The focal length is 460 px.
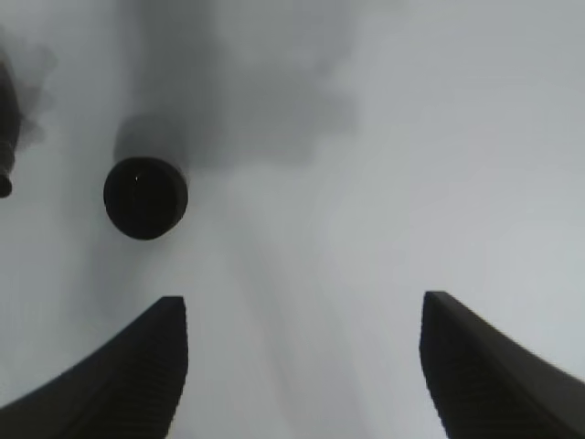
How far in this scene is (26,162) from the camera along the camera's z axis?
30.2 cm

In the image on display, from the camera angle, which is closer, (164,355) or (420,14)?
(164,355)

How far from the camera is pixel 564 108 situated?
0.250 metres

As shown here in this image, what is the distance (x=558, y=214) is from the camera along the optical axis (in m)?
0.265

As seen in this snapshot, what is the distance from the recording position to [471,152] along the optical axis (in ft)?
0.868

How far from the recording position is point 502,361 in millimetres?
83

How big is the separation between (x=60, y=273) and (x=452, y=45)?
289 mm

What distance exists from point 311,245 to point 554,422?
0.223 m

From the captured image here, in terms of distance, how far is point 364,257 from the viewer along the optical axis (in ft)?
0.929

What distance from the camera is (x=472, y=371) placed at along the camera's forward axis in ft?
0.298

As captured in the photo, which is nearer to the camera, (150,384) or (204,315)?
(150,384)

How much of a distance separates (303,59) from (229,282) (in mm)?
147

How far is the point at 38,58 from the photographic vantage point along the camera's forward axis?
0.280 metres

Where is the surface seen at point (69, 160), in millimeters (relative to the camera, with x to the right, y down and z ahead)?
(-143, -28, 295)

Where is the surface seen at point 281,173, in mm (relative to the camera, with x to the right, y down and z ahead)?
(-7, -19, 279)

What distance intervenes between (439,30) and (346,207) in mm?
110

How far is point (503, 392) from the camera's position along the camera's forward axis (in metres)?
0.078

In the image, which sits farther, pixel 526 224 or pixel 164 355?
pixel 526 224

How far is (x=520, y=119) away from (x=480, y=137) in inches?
0.88

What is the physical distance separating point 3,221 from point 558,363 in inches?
14.41

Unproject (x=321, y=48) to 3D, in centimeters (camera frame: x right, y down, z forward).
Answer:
(1.6, -8.8, 26.0)
